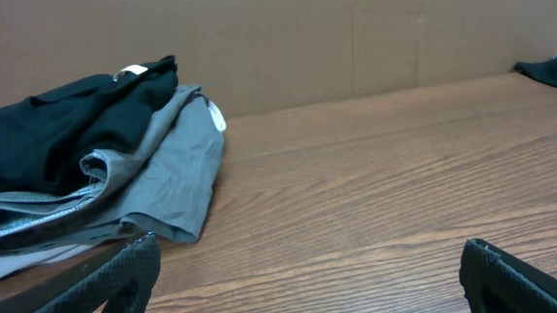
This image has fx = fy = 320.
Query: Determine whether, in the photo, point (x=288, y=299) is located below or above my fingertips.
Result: below
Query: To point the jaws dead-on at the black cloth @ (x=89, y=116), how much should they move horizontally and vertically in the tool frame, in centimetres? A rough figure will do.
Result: 21cm left, 4cm down
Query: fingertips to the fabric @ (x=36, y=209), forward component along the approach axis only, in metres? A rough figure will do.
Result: 0.15m
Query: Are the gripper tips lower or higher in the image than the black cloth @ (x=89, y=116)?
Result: lower
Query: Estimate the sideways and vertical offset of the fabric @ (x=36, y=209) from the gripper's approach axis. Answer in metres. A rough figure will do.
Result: 0.24m left, 0.11m down
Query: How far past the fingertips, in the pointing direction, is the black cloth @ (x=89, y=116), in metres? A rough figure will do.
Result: 0.20m
